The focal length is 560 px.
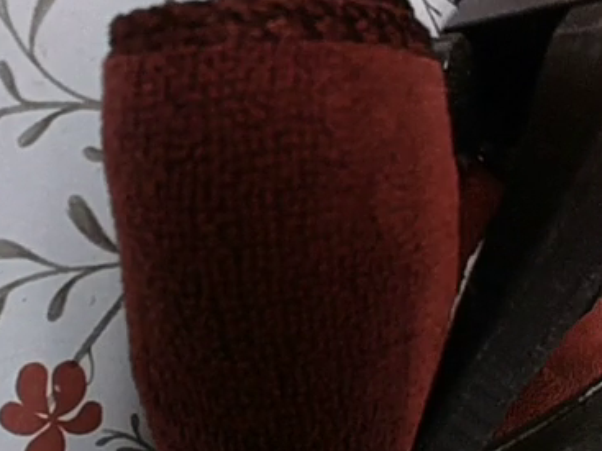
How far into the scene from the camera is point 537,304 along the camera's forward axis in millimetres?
58

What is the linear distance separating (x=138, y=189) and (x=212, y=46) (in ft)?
0.051

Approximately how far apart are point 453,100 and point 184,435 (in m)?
0.075

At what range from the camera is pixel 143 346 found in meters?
0.059

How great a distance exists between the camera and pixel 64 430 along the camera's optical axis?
84 mm

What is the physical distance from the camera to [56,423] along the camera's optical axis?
84 millimetres

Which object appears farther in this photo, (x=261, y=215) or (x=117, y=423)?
(x=117, y=423)

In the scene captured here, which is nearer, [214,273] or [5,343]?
[214,273]

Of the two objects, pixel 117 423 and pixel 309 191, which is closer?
pixel 309 191

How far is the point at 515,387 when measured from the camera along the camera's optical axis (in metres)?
0.063

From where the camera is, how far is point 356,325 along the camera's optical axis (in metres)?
0.056

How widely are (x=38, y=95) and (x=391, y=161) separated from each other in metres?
0.061

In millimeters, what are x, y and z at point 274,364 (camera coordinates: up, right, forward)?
(-14, -3, 56)

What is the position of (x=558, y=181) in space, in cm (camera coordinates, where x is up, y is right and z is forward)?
(0.5, 2.7, 5.4)

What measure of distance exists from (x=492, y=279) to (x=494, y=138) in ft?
0.161

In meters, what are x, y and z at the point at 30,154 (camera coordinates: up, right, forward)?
(0.012, -0.043, 0.082)

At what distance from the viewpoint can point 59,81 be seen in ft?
0.279

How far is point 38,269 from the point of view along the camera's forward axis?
0.083 metres

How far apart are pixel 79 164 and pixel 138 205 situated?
41 millimetres

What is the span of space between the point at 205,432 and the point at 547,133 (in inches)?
1.99

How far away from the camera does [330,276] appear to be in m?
0.054
